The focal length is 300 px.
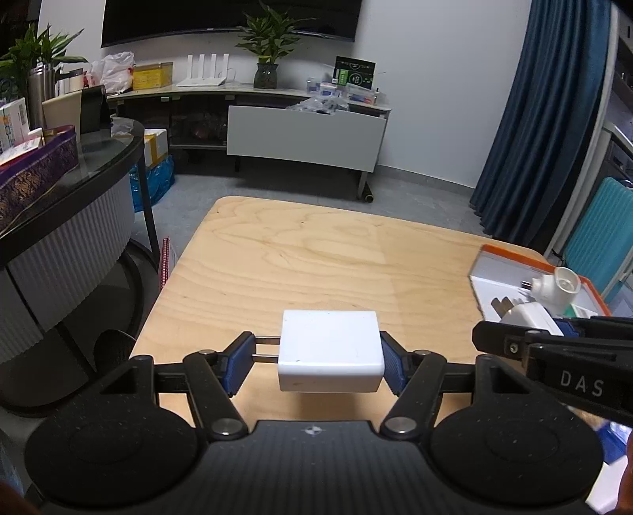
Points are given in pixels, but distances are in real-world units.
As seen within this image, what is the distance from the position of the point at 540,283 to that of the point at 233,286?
1.252 feet

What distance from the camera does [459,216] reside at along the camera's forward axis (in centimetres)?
143.9

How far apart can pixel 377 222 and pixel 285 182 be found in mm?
1032

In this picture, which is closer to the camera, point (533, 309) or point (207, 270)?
point (533, 309)

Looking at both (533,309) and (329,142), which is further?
(329,142)

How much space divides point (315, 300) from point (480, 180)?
161.7cm

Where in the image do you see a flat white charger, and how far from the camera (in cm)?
[330,351], 13.5 cm

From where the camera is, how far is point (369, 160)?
1.123 metres

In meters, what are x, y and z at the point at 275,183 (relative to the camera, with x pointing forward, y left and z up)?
(1.350, 0.187, 0.417)

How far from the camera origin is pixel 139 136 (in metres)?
0.462

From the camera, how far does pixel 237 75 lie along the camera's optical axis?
1220 mm

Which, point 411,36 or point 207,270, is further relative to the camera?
point 411,36

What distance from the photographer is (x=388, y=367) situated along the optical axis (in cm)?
12.5

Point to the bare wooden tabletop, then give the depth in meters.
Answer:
(317, 258), 0.339 meters

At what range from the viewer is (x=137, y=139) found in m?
0.445

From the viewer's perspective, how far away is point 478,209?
4.861 ft

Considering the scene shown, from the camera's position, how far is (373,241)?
1.264ft

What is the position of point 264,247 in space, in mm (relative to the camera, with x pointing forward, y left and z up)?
(340, 59, 28)

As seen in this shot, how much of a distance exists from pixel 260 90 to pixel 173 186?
0.575 m
